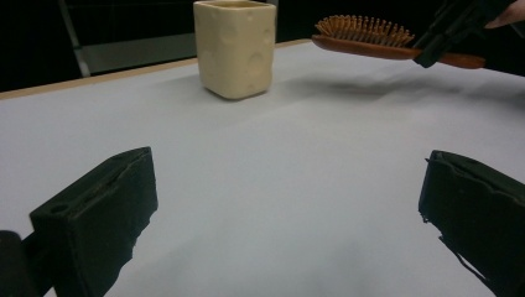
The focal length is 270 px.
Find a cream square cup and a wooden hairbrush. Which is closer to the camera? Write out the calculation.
Cream square cup: at (234, 22), depth ≈ 29.6 cm
Wooden hairbrush: at (358, 35), depth ≈ 35.3 cm
Compare the depths: 29.6 < 35.3
Closer to the camera: cream square cup
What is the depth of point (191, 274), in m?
0.151
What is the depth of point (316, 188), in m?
0.216
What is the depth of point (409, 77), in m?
0.467
